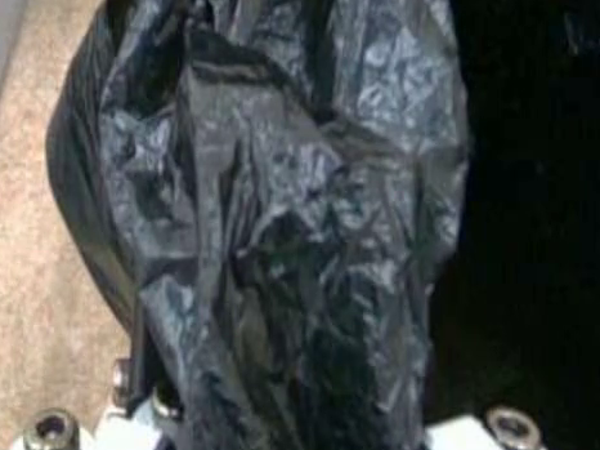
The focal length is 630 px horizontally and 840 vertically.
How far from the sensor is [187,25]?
0.356 ft

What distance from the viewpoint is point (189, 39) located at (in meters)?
0.108

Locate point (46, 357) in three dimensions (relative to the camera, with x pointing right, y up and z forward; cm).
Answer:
(-22.8, -9.1, 54.3)

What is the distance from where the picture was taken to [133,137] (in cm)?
10.7

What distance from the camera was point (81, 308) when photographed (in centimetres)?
56.9

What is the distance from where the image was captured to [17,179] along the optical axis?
0.646m

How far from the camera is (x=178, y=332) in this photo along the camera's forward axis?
9.6 cm

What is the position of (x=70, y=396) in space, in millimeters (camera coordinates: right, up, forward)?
(-199, -112, 522)

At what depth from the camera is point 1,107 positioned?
27.54 inches

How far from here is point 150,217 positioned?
0.104 m

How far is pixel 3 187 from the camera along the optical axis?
0.639m
